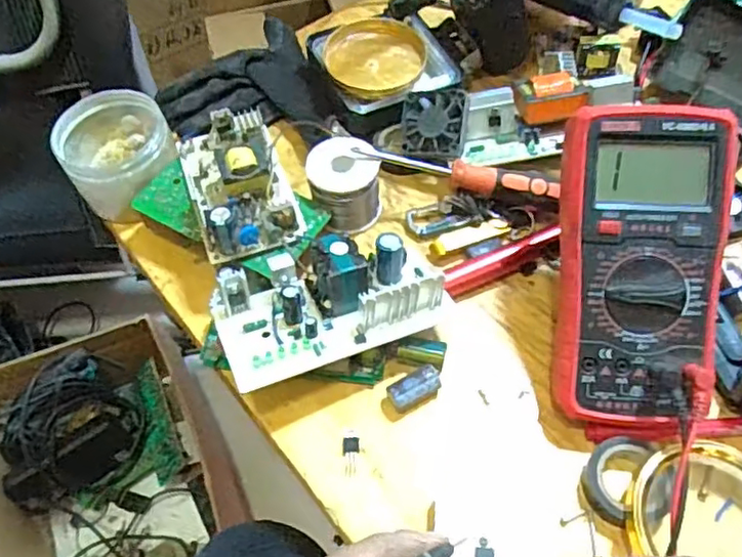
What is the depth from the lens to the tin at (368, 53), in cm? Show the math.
Edges: (321, 58), (426, 58)
True size across the view ≈ 8.8 cm
Size in pixels = 426 - 321 = 105 px
Focal length ≈ 640 px
Distance = focal length * true size / size in pixels = 640 * 8.8 / 105 = 53.6 cm
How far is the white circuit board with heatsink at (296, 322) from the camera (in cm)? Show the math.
Edges: (220, 341), (439, 269)
True size across the view ≈ 14.7 cm
Size in pixels = sqrt((439 - 220)^2 + (341 - 269)^2) = 231 px
Distance = focal length * true size / size in pixels = 640 * 14.7 / 231 = 40.7 cm
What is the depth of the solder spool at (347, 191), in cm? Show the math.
Edges: (343, 136), (344, 233)
True size across the view ≈ 7.2 cm
Size in pixels = sqrt((344 - 343)^2 + (233 - 136)^2) = 97 px
Distance = focal length * true size / size in pixels = 640 * 7.2 / 97 = 47.5 cm
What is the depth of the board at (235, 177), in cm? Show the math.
Edges: (218, 109), (261, 252)
True size across the view ≈ 10.7 cm
Size in pixels = sqrt((261 - 218)^2 + (252 - 109)^2) = 149 px
Distance = focal length * true size / size in pixels = 640 * 10.7 / 149 = 46.0 cm
